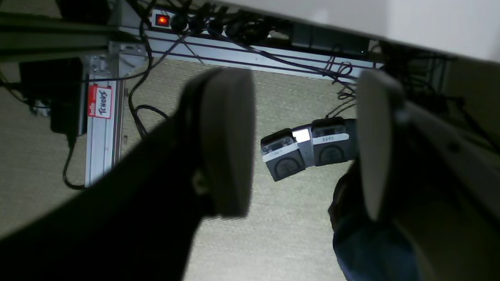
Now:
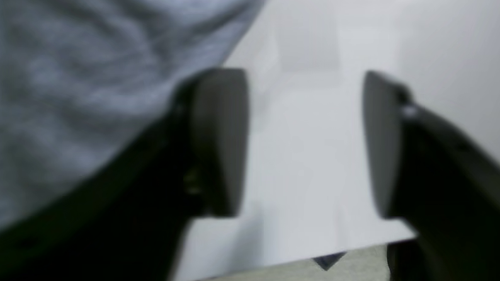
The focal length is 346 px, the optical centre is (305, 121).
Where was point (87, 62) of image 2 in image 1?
out of view
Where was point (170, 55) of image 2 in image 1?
out of view
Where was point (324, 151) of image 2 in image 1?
out of view
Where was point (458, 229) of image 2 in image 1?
on the gripper
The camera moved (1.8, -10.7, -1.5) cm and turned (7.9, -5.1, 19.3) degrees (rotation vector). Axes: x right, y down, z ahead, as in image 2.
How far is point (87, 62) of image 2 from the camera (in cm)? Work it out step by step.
Same point in image 1: out of view, so can't triangulate
Depth ≈ 16.1 cm
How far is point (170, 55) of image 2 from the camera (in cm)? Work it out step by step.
Same point in image 1: out of view, so can't triangulate
Depth ≈ 17.5 cm
